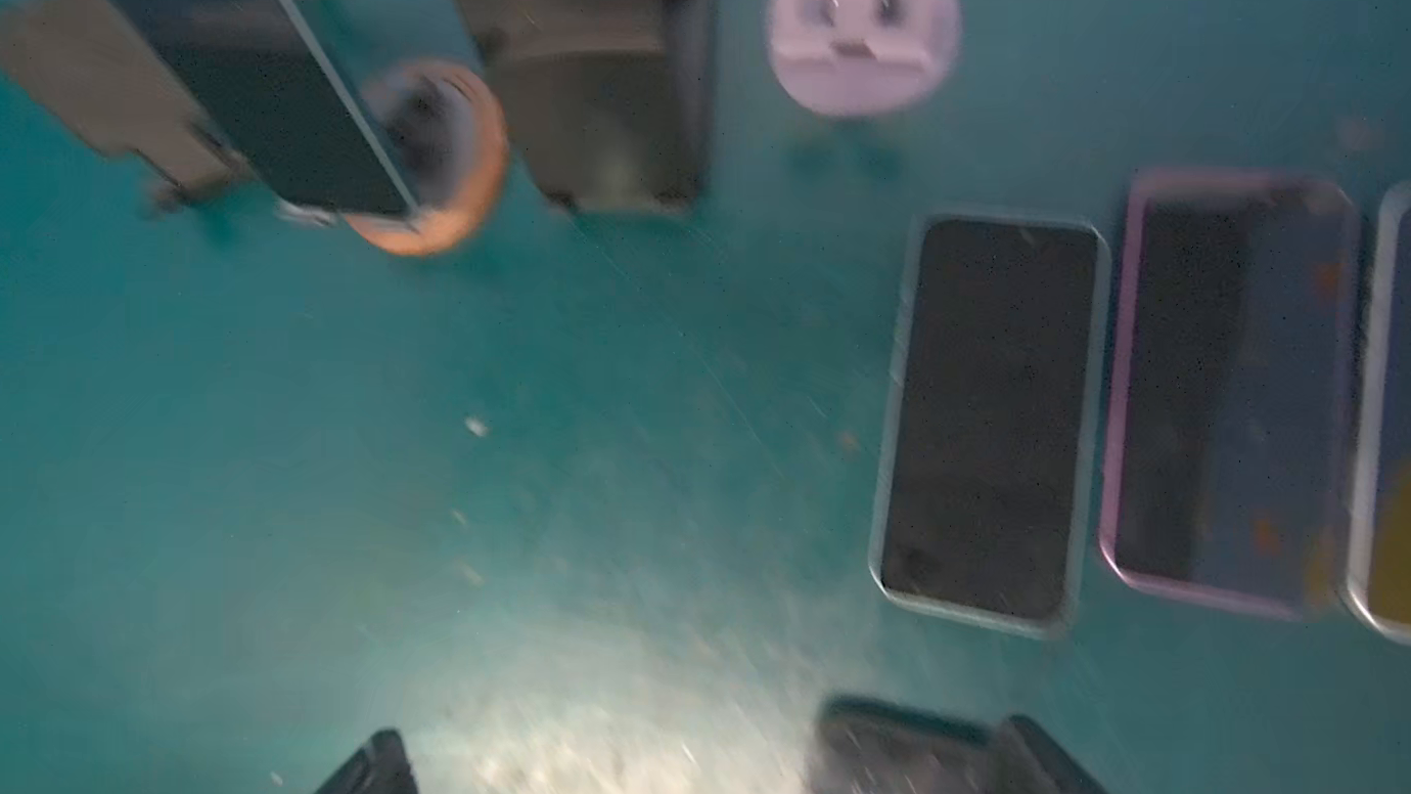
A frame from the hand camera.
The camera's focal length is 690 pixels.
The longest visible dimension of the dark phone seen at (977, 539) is 147 mm.
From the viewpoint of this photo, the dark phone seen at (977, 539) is 263 mm away.
